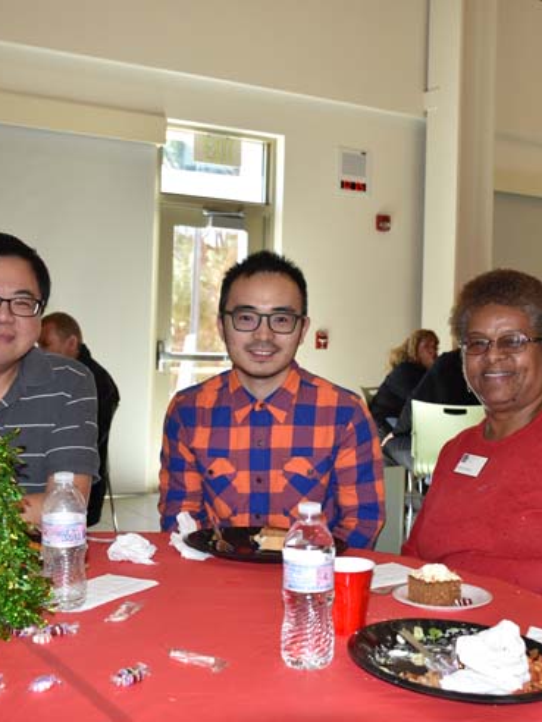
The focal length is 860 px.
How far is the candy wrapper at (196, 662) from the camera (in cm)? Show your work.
Edge pixels: (168, 652), (224, 666)
Actual size: about 8.5 cm
Apparent size = sqrt((224 - 168)^2 + (666 - 652)^2) = 58 px
Depth = focal length * actual size / apparent size = 860 * 8.5 / 58 = 126.0 cm
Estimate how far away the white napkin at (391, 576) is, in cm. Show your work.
Edge pixels: (372, 576), (412, 571)
Actual size: about 8.3 cm
Apparent size = sqrt((412 - 372)^2 + (576 - 571)^2) = 40 px
Depth = focal length * actual size / apparent size = 860 * 8.3 / 40 = 178.5 cm
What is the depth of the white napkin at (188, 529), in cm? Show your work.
Edge pixels: (180, 512), (202, 561)
Actual size: about 12.2 cm
Apparent size = sqrt((202 - 180)^2 + (561 - 512)^2) = 54 px
Depth = focal length * actual size / apparent size = 860 * 12.2 / 54 = 194.3 cm
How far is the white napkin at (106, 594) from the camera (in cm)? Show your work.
Edge pixels: (68, 611), (156, 580)
Actual size: about 17.7 cm
Apparent size = sqrt((156 - 68)^2 + (611 - 580)^2) = 93 px
Depth = focal length * actual size / apparent size = 860 * 17.7 / 93 = 163.7 cm
